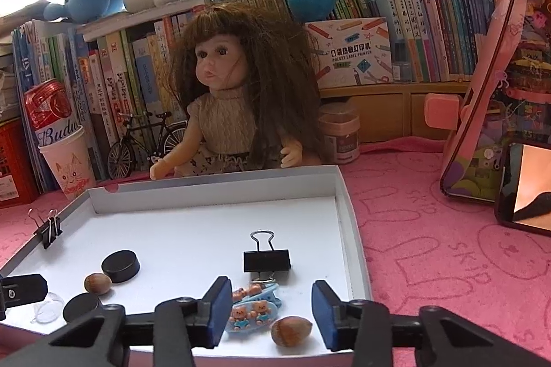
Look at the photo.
Prompt: Suppose the image is mirrored top-to-bottom; is the nut seen at column 290, row 331 then positioned higher in it than the black clip?
a: yes
b: no
Response: a

Prompt: If each object's y is its pixel distance from the top edge of the image, which is nearer zero, the nut seen at column 290, row 331 or the black clip?
a: the black clip
b: the nut
Response: a

